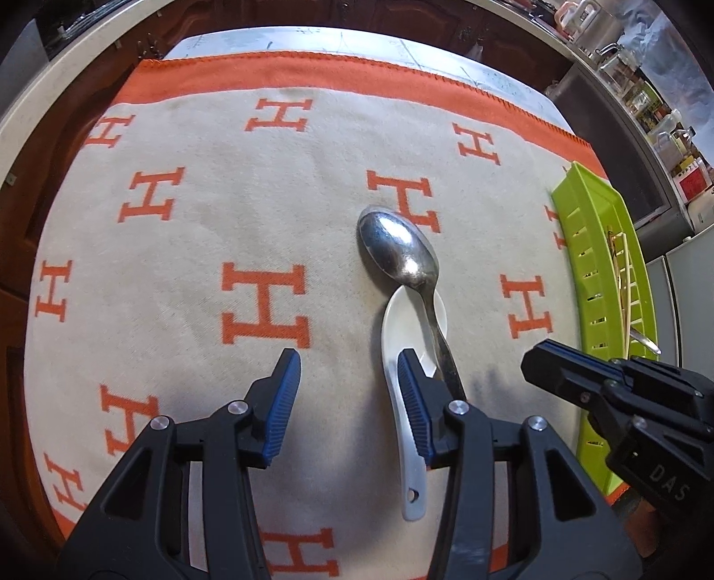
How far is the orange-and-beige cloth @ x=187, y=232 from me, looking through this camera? Maybe 13.6 centimetres.
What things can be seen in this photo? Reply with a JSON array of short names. ["metal spoon", "white spoon", "cloth with orange H pattern", "green slotted basket", "black gripper", "table", "wooden cabinets", "countertop"]
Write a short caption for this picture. Gripper over two spoons on a patterned cloth
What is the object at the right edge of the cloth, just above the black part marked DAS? a green slotted plastic basket
